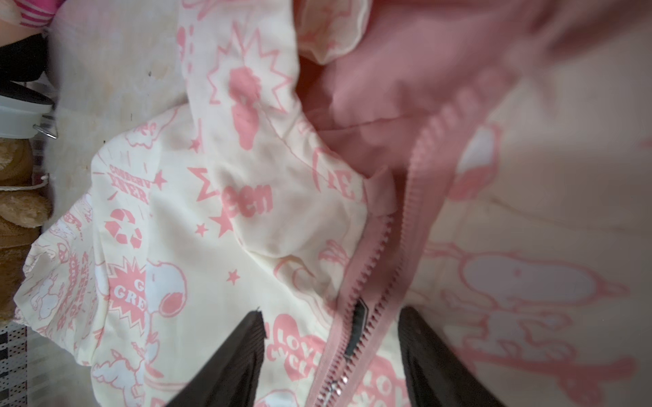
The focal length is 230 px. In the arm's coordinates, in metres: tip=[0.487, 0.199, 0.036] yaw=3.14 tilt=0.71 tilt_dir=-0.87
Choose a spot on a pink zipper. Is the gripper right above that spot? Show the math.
Pink zipper: pixel (336, 392)
Where the gripper would land: (345, 316)
Offset right in the image ≈ -0.009 m
Offset up in the image ≈ -0.042 m
Image right, in the arm's axes = (cos(yaw), sin(yaw)) = (cos(3.14), sin(3.14)) = (-1.000, 0.002)
Image up, in the arm's axes = (-sin(yaw), cos(yaw)) = (-0.002, -1.000)
Move = offset right · image right + offset up · image up = -0.009 · (-1.000, 0.002) + (-0.042) · (-0.002, -1.000) = (0.009, 0.042) m
New position = tip + move = (0.487, 0.199) + (0.009, 0.042) = (0.496, 0.241) m
Length of the move = √(0.009² + 0.042²) = 0.043 m
Lined up (within 0.02 m)? 0.043 ≥ 0.02, so no
